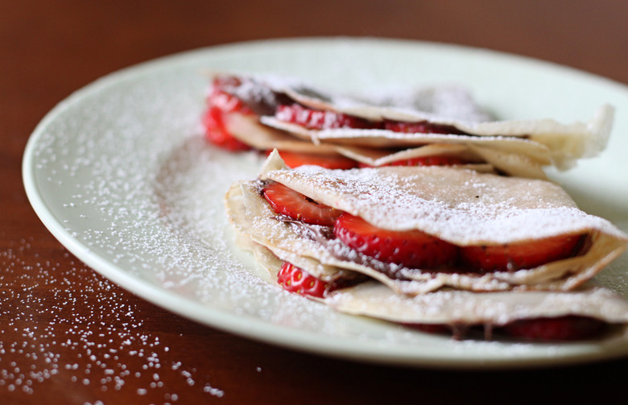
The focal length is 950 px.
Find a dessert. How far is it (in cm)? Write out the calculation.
Pixel: (390, 130)
Edges: (207, 113), (603, 146)
Span in pixels = sqrt((603 - 207)**2 + (146 - 113)**2) = 397 px
Real span ~ 14.9 cm
Depth = focal length * real span / span in pixels = 950 * 14.9 / 397 = 35.7 cm
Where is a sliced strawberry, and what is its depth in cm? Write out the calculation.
Pixel: (521, 253)
Edges: (463, 261), (580, 245)
Span in pixels = sqrt((580 - 463)**2 + (261 - 245)**2) = 118 px
Real span ~ 3.4 cm
Depth = focal length * real span / span in pixels = 950 * 3.4 / 118 = 27.4 cm
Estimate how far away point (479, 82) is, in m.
0.451
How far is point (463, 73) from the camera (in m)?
0.460
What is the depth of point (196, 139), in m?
0.398
